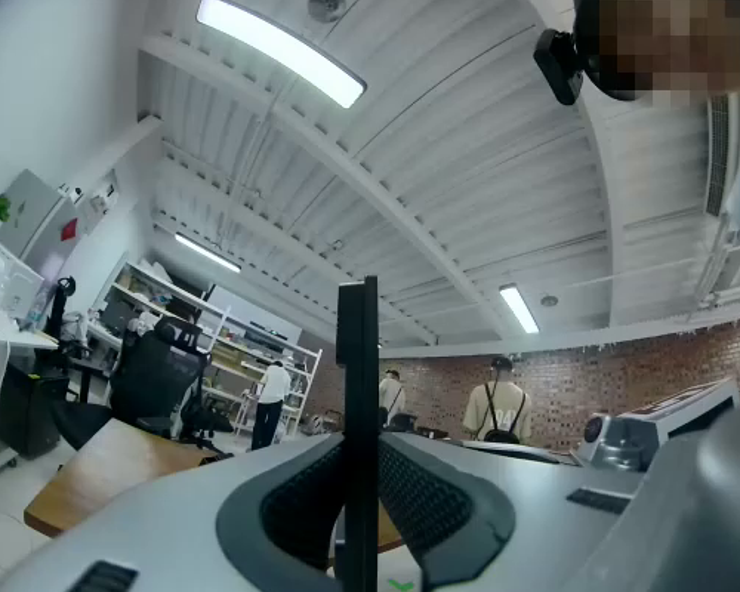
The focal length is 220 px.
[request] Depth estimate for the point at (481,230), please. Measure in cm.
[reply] 213.0 centimetres
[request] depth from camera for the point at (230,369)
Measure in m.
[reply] 3.130 metres
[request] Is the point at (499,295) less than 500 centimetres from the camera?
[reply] yes
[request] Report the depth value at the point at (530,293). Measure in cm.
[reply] 270.6 centimetres
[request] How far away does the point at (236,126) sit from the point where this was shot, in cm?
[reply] 165.9 centimetres
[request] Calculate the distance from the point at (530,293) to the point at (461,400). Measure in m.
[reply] 2.059 metres
